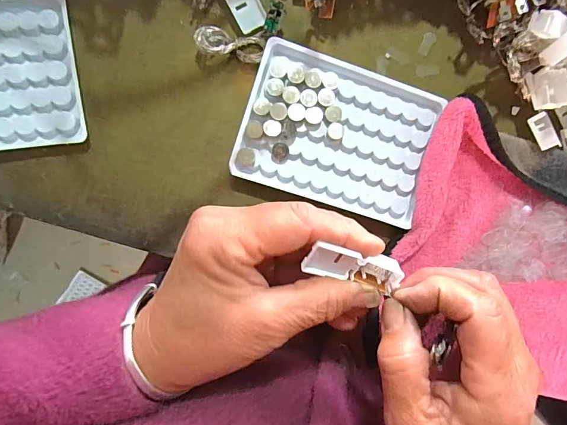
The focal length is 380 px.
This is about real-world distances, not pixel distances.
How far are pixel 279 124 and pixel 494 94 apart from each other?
0.16 m

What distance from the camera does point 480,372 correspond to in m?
0.17

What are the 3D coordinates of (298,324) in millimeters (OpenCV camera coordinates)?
(9, 55, 190)

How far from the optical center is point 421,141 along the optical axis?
254mm

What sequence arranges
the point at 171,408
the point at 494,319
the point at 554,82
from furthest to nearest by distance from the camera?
the point at 554,82, the point at 171,408, the point at 494,319

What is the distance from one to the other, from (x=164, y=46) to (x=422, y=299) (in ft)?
0.75

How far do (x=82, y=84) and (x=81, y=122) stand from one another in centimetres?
2.5

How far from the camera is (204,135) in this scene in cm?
26.8

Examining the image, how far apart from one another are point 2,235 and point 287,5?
91.5 centimetres

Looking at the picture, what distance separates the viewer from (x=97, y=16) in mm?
269

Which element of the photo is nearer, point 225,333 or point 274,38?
point 225,333

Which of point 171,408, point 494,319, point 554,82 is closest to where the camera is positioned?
point 494,319

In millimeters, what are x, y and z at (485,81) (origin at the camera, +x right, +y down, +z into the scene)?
(149, -96, 265)

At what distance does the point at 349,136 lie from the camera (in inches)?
10.16

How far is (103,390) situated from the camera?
0.620 ft

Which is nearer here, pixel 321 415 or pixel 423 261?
pixel 321 415

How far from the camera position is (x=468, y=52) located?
0.27 metres

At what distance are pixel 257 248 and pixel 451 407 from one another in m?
0.12

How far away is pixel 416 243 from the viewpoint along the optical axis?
0.25 m

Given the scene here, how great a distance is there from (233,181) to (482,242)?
0.18 meters

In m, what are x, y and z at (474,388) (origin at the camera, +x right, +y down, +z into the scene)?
(0.089, 0.082, 0.167)

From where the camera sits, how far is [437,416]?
181 millimetres

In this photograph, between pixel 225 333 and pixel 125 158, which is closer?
pixel 225 333
